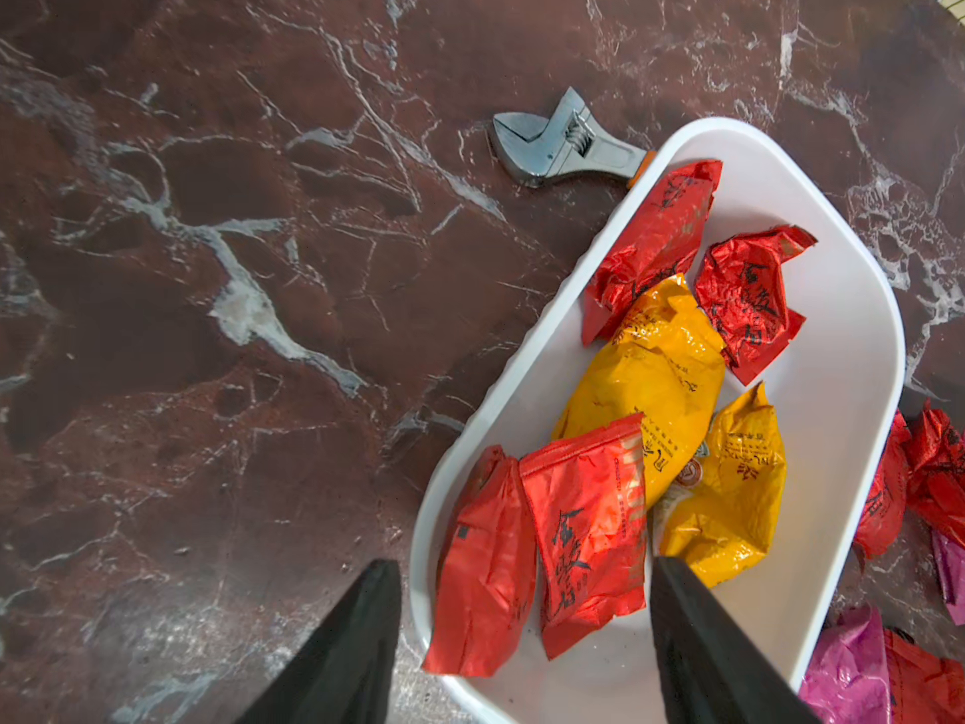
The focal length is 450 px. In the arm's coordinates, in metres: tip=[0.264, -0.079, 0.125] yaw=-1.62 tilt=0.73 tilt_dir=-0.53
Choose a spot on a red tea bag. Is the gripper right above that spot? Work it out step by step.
Red tea bag: pixel (488, 570)
Going straight down, the gripper lands at: (477, 533)
Gap right in the image ≈ 0.003 m
Gap up in the image ≈ -0.010 m
Image right, in the arm's axes = (cos(yaw), sin(yaw)) = (cos(-1.62), sin(-1.62)) = (-0.049, -0.999)
Image up, in the arm's axes = (-sin(yaw), cos(yaw)) = (0.999, -0.049)
Move = gap right * image right + gap up * image up = 0.003 * (-0.049, -0.999) + (-0.010) * (0.999, -0.049) = (-0.010, -0.003) m
Goal = tip + move = (0.264, -0.079) + (-0.010, -0.003) = (0.254, -0.082) m
Length of the move = sqrt((-0.010)^2 + (-0.003)^2) = 0.010 m
Lined up (within 0.02 m)? 0.010 < 0.02, so yes
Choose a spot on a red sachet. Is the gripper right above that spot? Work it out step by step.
Red sachet: pixel (656, 248)
Going straight down, the gripper lands at: (477, 533)
Gap right in the image ≈ 0.083 m
Gap up in the image ≈ 0.095 m
Image right, in the arm's axes = (cos(yaw), sin(yaw)) = (cos(-1.62), sin(-1.62)) = (-0.049, -0.999)
Image up, in the arm's axes = (-sin(yaw), cos(yaw)) = (0.999, -0.049)
Move = gap right * image right + gap up * image up = 0.083 * (-0.049, -0.999) + 0.095 * (0.999, -0.049) = (0.091, -0.088) m
Goal = tip + move = (0.264, -0.079) + (0.091, -0.088) = (0.355, -0.167) m
Length of the move = sqrt(0.091^2 + (-0.088)^2) = 0.127 m
Lined up (within 0.02 m)? 0.127 >= 0.02, so no
